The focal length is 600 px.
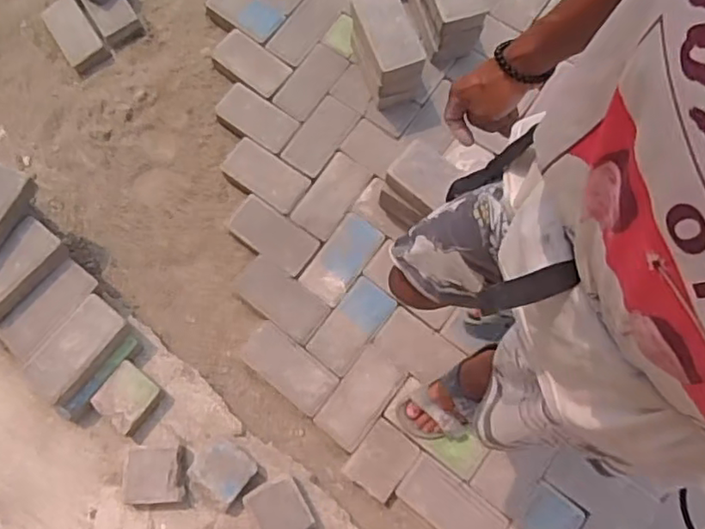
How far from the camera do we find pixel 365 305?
130.7 cm

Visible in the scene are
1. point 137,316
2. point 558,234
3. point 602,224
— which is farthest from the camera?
point 137,316

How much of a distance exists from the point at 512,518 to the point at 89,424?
0.841 metres

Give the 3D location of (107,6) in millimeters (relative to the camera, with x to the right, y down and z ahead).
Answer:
(-633, -667, 1419)

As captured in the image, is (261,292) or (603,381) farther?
(261,292)

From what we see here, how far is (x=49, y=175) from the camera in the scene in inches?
54.08

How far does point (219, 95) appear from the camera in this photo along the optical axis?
140.4 centimetres

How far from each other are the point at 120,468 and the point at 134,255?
448 millimetres

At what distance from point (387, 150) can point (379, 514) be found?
75.9 cm

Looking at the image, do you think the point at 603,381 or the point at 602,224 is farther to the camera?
the point at 603,381

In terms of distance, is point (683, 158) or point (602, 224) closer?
point (683, 158)

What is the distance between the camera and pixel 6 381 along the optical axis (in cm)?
122.1

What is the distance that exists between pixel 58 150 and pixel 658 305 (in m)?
1.405

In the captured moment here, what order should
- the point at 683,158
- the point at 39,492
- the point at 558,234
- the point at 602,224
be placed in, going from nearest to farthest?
the point at 683,158
the point at 602,224
the point at 558,234
the point at 39,492

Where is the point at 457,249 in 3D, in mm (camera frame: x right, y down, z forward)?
(116, -20, 698)

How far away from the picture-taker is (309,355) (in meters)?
1.279

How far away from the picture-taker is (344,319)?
4.258 feet

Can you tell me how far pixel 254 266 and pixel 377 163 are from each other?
0.364 metres

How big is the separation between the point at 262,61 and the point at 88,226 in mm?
575

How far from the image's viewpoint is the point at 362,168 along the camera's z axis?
4.426 feet

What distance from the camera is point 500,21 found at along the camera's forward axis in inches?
53.13

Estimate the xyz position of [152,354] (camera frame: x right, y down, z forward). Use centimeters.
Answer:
(-42.5, 18.8, 124.9)

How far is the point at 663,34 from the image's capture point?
0.851 feet
